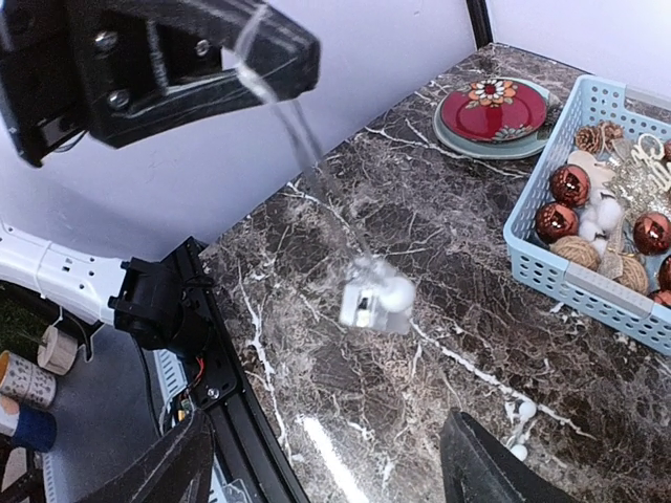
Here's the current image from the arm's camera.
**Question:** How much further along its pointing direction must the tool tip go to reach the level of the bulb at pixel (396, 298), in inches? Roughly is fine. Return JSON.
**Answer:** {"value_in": 10}

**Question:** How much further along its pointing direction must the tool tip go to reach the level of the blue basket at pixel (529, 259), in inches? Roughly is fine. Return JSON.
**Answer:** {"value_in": 7}

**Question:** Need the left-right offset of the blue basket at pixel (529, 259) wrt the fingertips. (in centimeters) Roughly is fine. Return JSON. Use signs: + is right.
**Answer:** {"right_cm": 18}

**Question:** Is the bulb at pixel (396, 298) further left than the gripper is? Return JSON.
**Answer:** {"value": false}

